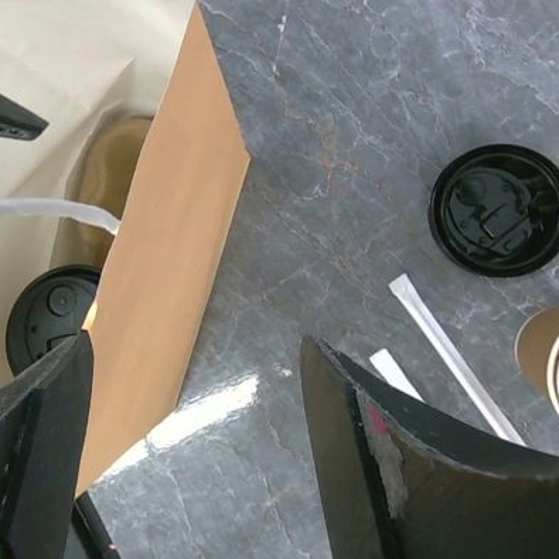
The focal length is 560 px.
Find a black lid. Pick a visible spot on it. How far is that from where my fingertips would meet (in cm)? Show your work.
Where the fingertips would meet: pixel (195, 350), depth ≈ 14.9 cm
Black lid: pixel (503, 201), depth ≈ 38.7 cm
Forward = object depth - fingertip depth = 38.7 - 14.9 = 23.8 cm
Right of the fingertips ≈ 21.3 cm
Down from the fingertips ≈ -7.1 cm
Distance = √(forward² + right² + down²) = √(23.8² + 21.3² + (-7.1)²) = 32.7 cm
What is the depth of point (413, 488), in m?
0.072
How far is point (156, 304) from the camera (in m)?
0.267
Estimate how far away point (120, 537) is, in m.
0.463
